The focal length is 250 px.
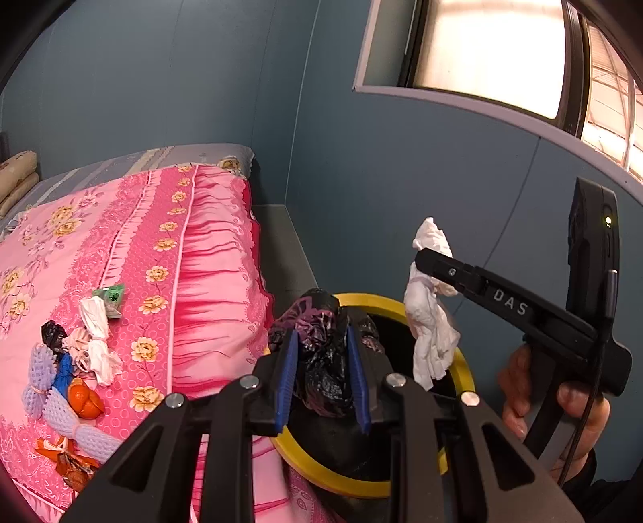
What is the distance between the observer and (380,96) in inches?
22.10

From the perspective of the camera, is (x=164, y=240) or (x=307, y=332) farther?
(x=164, y=240)

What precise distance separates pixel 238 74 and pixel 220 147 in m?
0.501

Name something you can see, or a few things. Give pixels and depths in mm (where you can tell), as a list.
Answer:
- white knotted bag (96, 334)
- orange snack wrapper (68, 467)
- green wrapper (110, 295): 316 mm
- window (493, 51)
- pink bedspread (212, 281): 423 mm
- blue wall (402, 180): 547 mm

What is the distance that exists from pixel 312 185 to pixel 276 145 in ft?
1.923

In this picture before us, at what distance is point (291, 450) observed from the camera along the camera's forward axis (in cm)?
18.3

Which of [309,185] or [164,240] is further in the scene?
[309,185]

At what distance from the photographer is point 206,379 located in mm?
278

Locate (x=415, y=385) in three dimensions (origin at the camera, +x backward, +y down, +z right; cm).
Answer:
(-7.5, 3.8, 3.2)

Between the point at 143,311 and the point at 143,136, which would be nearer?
the point at 143,311

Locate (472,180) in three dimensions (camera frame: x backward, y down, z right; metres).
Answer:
(-0.356, -0.164, 0.266)

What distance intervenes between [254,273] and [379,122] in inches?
21.01

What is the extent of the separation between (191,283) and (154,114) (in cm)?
146.6

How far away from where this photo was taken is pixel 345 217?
34.28 inches

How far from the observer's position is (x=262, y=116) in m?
1.326

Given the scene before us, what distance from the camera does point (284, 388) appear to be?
0.260ft

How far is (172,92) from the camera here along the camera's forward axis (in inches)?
39.61

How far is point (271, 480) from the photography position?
0.651 feet
